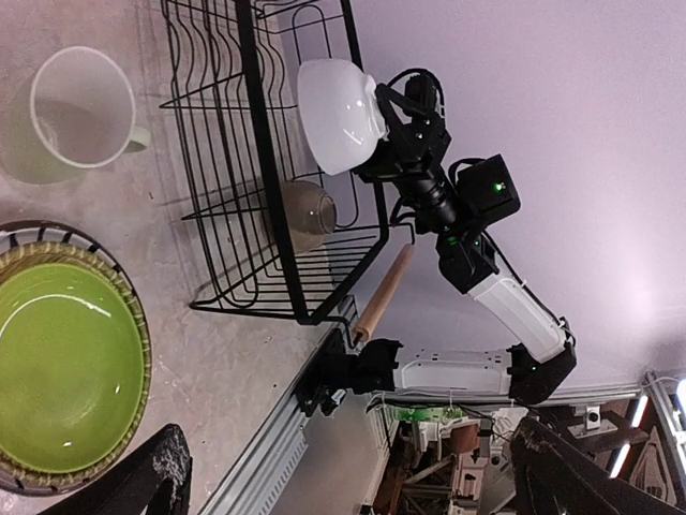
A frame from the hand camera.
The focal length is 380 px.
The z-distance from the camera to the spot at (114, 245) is 305 millimetres.
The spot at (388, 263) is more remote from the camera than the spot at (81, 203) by 513 millimetres.
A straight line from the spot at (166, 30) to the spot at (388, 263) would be 594 millimetres long.
